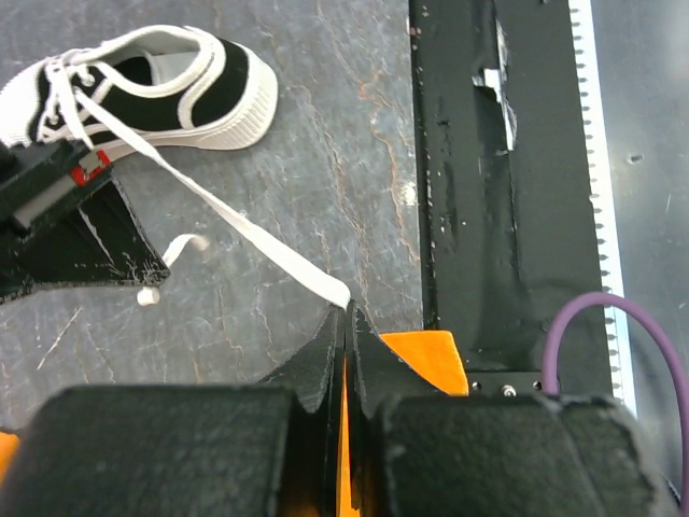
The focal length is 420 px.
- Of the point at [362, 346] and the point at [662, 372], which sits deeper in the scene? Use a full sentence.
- Comparing how far the point at [362, 346] and the point at [662, 372] are from the camera, the farther is the point at [662, 372].
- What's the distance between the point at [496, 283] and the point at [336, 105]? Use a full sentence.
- The segment joining the point at [496, 283] and the point at [336, 105] has a length of 18.8 cm.
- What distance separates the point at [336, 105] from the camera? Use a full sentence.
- Along the camera's viewing axis, the point at [336, 105] is 34.1 cm out.
